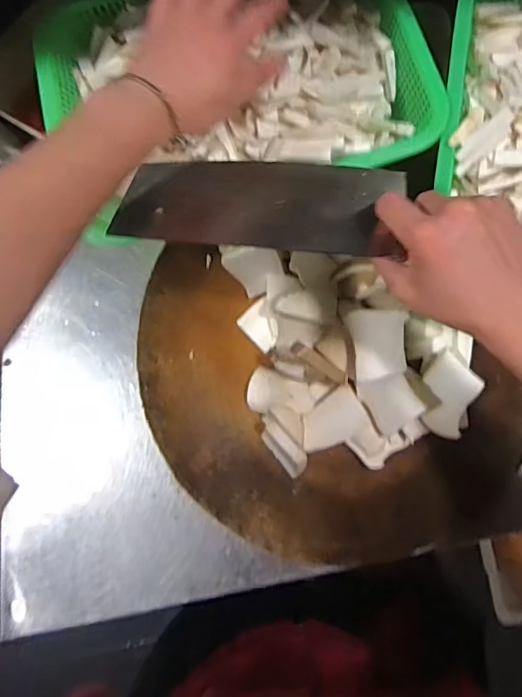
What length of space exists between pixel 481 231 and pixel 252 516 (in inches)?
14.43

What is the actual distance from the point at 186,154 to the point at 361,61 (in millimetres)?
207

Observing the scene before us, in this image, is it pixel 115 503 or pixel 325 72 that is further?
pixel 115 503

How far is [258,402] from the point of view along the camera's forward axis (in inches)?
21.65

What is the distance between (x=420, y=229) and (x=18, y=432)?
0.55m

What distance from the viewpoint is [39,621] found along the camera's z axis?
64.7cm

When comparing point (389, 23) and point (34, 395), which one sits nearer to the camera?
point (389, 23)

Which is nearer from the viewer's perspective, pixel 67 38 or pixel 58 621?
pixel 67 38

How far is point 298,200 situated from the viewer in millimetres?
384

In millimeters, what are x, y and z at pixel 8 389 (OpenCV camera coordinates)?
(-285, 35, 681)

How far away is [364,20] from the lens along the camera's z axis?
493mm

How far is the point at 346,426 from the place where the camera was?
0.53 meters

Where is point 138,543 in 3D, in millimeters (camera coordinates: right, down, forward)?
(-123, 193, 651)

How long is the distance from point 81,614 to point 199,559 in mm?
127

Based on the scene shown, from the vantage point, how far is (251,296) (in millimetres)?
565

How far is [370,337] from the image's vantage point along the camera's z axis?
0.49 m

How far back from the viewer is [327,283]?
0.53m

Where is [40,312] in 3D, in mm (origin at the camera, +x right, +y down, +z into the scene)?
(-259, -52, 679)

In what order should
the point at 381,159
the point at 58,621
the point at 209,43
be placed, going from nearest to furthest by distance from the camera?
the point at 209,43 < the point at 381,159 < the point at 58,621

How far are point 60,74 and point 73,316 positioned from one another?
28.1 centimetres

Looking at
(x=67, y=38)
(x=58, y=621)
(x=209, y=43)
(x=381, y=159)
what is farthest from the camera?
(x=58, y=621)

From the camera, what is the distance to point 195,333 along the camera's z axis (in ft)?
1.91

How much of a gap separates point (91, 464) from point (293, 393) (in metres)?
0.27
